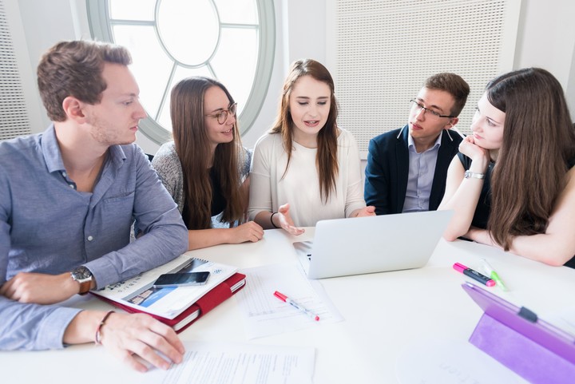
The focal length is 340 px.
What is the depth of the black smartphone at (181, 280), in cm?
95.1
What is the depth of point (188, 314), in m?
0.886
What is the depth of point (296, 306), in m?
0.905
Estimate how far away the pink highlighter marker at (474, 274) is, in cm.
105.3
